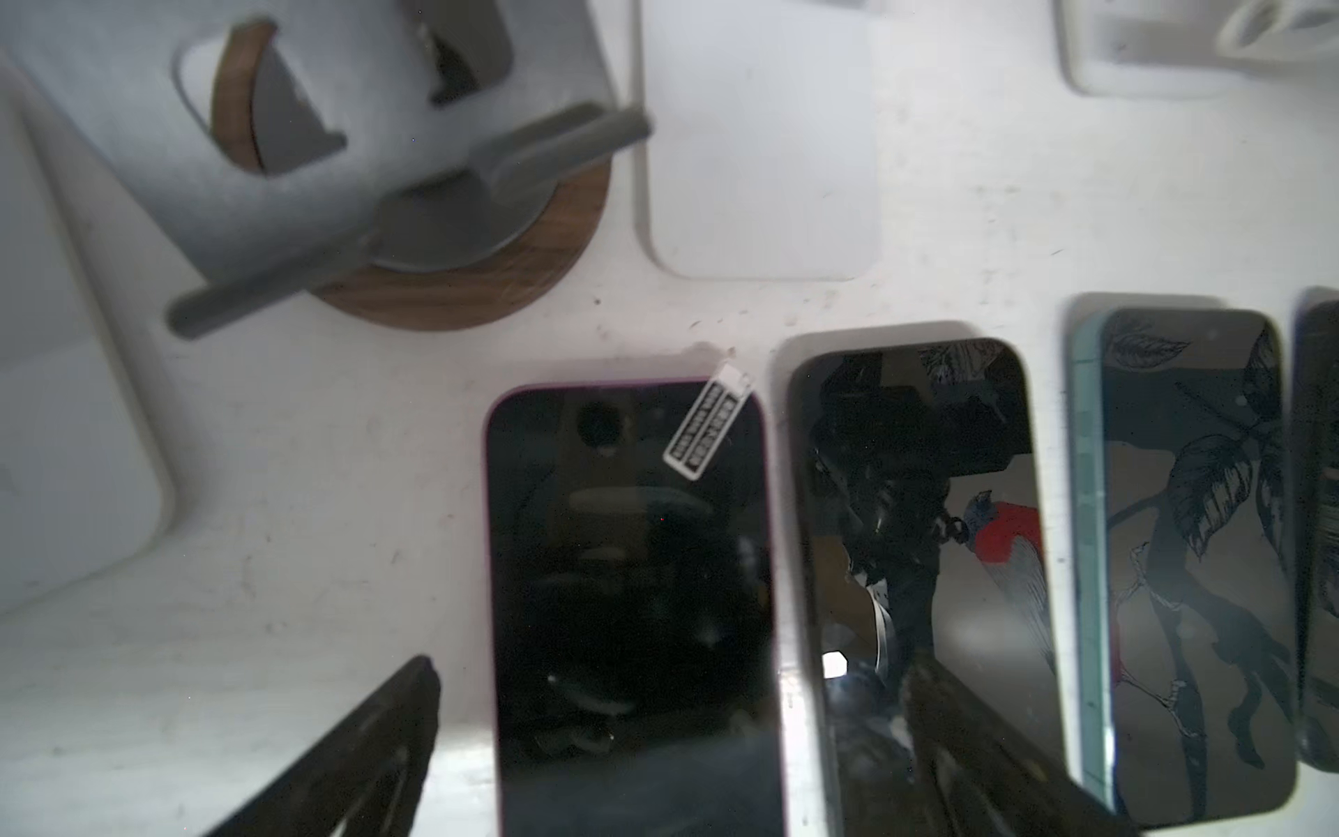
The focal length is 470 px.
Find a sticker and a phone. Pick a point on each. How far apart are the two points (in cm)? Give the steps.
Sticker: pixel (694, 443), depth ≈ 11.9 cm
Phone: pixel (634, 669), depth ≈ 11.6 cm
Gap in the image plane ≈ 5.4 cm
Depth gap = 11.9 − 11.6 = 0.3 cm
Total distance = √(gap in the image plane² + depth gap²) = √(5.4² + 0.3²) = 5.4 cm
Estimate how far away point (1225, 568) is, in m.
0.147
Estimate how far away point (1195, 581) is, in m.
0.145
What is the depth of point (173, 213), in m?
0.065
